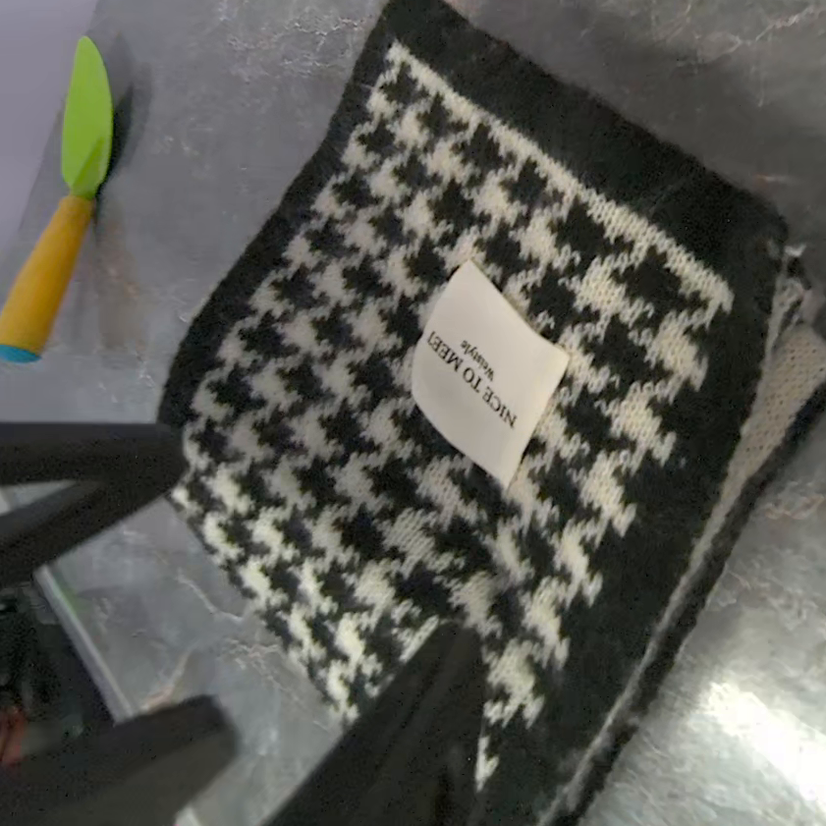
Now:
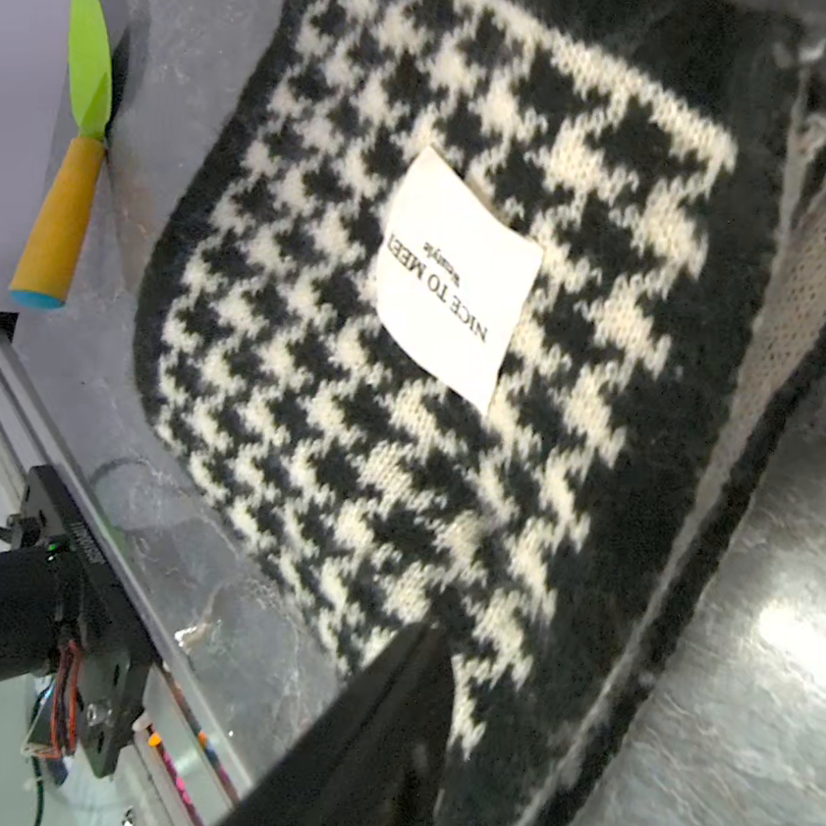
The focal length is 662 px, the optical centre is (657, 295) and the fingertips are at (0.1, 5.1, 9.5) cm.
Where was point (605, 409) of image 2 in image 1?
[618, 488]
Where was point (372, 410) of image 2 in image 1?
[401, 480]
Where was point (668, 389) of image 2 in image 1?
[673, 475]
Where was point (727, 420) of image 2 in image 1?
[718, 501]
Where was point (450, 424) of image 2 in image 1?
[473, 495]
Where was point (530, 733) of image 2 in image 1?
[541, 762]
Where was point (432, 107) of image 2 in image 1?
[475, 229]
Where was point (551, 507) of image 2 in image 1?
[565, 568]
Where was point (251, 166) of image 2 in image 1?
[292, 257]
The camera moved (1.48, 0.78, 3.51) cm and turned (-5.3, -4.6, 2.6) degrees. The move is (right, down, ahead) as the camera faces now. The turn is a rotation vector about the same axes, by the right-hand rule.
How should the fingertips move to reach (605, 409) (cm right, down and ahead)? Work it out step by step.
Same point in image 1: (618, 488)
Lens distortion: small
Corrected for the turn = (618, 488) rotated by (5.3, 4.6, -2.6) degrees = (679, 423)
Disparity in x = 679 - 605 = 74 px
Pixels from centre = 679 - 657 = 22 px
Depth = (focal length * move right - pixels from centre * move ahead) / disparity = (662 * 1.48 - 22 * 3.51) / 74 = (979.76 - 77.22) / 74 = 902.54 / 74 = 12.2 cm
Right of the camera: about -1.0 cm
Down from the camera: about 1.9 cm
Offset = (right, down, depth) - fingertips = (-1.0, 1.9, 12.2) - (0.1, 5.1, 9.5) = (-1.1, -3.2, 2.7) cm
If I closed now, would that point be between the fingertips? no
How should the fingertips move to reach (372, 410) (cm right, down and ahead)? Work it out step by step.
Same point in image 1: (401, 480)
Lens distortion: small
Corrected for the turn = (401, 480) rotated by (5.3, 4.6, -2.6) degrees = (472, 421)
Disparity in x = 472 - 372 = 100 px
Pixels from centre = 472 - 657 = -185 px
Depth = (focal length * move right - pixels from centre * move ahead) / disparity = (662 * 1.48 - (-185) * 3.51) / 100 = (979.76 - (-649.35)) / 100 = 1629.11 / 100 = 16.3 cm
Right of the camera: about -7.0 cm
Down from the camera: about 2.6 cm
Offset = (right, down, depth) - fingertips = (-7.0, 2.6, 16.3) - (0.1, 5.1, 9.5) = (-7.1, -2.5, 6.8) cm
If I closed now, would that point be between the fingertips? no
